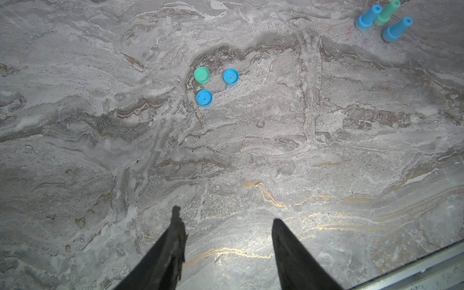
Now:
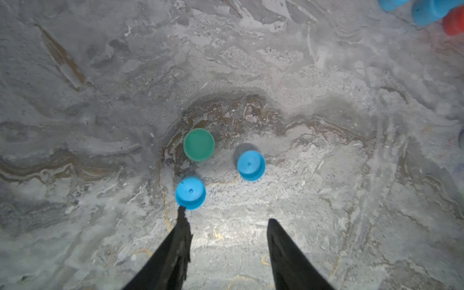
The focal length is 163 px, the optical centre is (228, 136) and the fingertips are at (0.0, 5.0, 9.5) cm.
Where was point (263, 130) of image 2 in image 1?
[232, 60]
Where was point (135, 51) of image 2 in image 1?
[162, 48]
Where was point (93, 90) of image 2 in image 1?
[148, 69]
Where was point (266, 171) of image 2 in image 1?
[241, 79]
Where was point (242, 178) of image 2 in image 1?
[229, 86]
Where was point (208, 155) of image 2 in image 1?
[208, 79]
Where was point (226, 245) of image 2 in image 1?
[233, 122]
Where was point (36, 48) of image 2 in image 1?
[123, 61]
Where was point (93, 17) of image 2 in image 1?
[141, 42]
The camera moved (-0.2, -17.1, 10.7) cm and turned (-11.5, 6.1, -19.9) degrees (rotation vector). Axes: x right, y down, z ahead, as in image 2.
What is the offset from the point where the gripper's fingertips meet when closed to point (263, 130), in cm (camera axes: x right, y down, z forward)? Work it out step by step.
Match in image 1: (232, 60)
Lens distortion: small, but non-square pixels can throw off triangulation
Estimated depth ≈ 15.6 cm
Right of the camera = (x - centre x) · depth / focal length = (263 - 228) · 15.6 / 163 = 3.3 cm
Down from the camera = (y - centre y) · depth / focal length = (130 - 136) · 15.6 / 163 = -0.6 cm
Offset = (right, down, depth) - fingertips = (3.3, -0.6, 15.6) - (0.0, 5.0, 9.5) = (3.3, -5.6, 6.1) cm
Between the fingers? no
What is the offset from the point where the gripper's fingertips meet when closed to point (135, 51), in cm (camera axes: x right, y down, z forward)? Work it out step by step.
Match in image 1: (162, 48)
Lens distortion: small, but non-square pixels can throw off triangulation
Estimated depth ≈ 13.7 cm
Right of the camera ≈ -7.8 cm
Down from the camera ≈ -6.7 cm
Offset = (right, down, depth) - fingertips = (-7.8, -6.7, 13.7) - (0.0, 5.0, 9.5) = (-7.8, -11.7, 4.2) cm
Between the fingers? no
